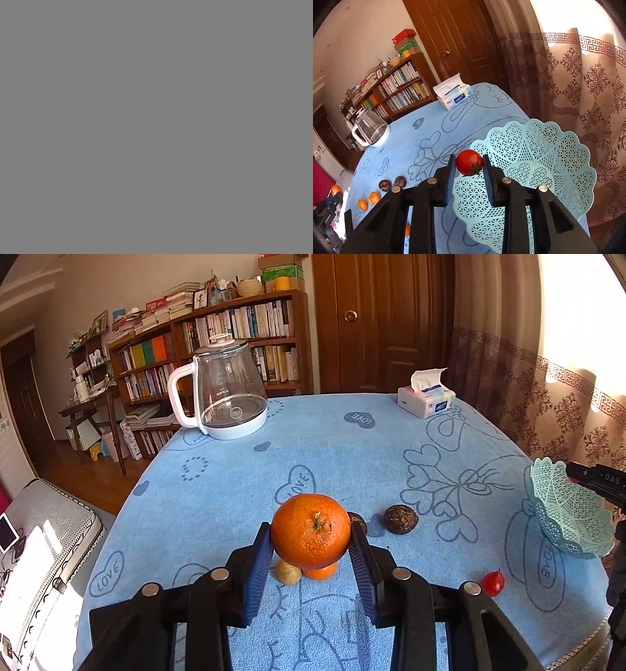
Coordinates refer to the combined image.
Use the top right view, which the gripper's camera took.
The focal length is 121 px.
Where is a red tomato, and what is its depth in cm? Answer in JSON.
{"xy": [469, 161], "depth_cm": 11.2}
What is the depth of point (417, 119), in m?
0.510
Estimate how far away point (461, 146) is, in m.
0.295
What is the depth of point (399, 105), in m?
1.415
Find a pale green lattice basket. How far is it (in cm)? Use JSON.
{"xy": [548, 156], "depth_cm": 18.1}
